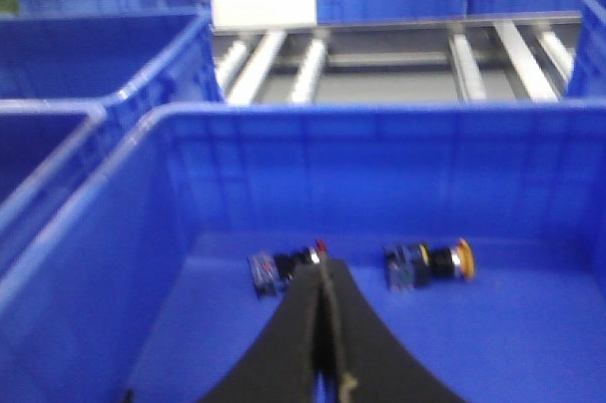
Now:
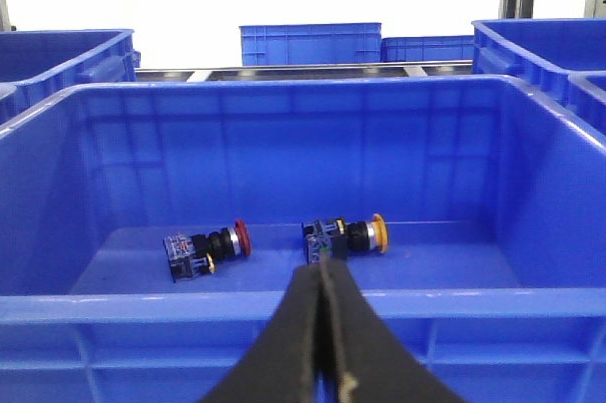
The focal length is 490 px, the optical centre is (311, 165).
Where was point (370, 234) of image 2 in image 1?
[455, 263]
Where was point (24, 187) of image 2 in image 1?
[122, 226]
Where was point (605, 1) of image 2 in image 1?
out of view
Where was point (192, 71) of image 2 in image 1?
[265, 30]
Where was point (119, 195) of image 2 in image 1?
[205, 205]
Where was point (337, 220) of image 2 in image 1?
[421, 247]
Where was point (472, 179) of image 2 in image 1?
[572, 204]
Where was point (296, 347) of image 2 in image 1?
on the gripper
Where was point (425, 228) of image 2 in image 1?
[515, 251]
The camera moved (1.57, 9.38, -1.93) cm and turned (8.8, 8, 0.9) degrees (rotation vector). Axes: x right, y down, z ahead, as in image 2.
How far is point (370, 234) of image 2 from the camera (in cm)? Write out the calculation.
Same point in image 1: (455, 263)
Lens distortion: small
With the camera's turn undone = (455, 263) rotated by (-8.8, -8, -0.9) degrees = (390, 338)
Disparity in y = 338 − 234 = 104 px
Pixels from centre = 338 − 165 = 173 px
Depth = (focal length × move down − pixels from centre × move ahead) ÷ disparity = (490 × 9.38 − 173 × (-1.93)) ÷ 104 = (4596.2 − (-333.89)) ÷ 104 = 4930.09 ÷ 104 = 47.4 cm
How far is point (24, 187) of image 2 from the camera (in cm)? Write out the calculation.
Same point in image 1: (122, 226)
Lens distortion: small
With the camera's turn undone = (122, 226) rotated by (-8.8, -8, -0.9) degrees = (32, 316)
Disparity in y = 316 − 187 = 129 px
Pixels from centre = 316 − 165 = 151 px
Depth = (focal length × move down − pixels from centre × move ahead) ÷ disparity = (490 × 9.38 − 151 × (-1.93)) ÷ 129 = (4596.2 − (-291.43)) ÷ 129 = 4887.63 ÷ 129 = 37.9 cm
